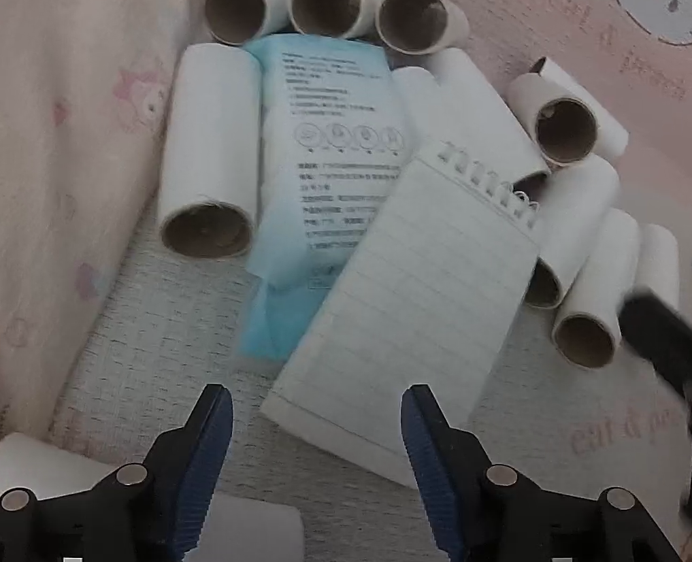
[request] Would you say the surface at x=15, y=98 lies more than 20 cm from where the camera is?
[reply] no
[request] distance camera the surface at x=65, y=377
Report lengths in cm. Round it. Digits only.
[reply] 14
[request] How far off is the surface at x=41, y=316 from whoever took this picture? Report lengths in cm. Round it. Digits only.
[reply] 13
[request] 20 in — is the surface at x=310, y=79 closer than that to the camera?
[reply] yes
